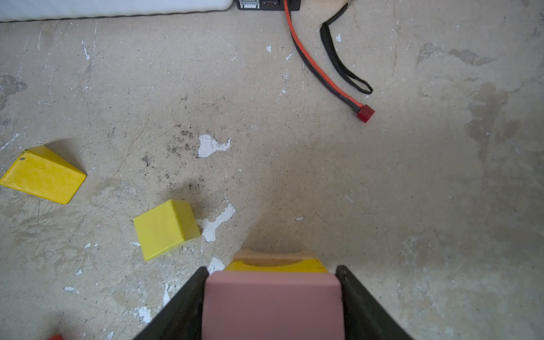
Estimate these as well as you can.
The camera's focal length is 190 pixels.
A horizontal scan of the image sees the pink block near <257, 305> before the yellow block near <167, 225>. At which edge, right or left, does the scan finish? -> Left.
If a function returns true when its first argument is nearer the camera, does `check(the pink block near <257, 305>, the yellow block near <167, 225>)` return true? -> Yes.
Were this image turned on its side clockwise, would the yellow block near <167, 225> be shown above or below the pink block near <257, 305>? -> Above.
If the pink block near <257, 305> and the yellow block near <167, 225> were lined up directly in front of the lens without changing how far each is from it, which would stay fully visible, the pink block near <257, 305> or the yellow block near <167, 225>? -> The pink block.
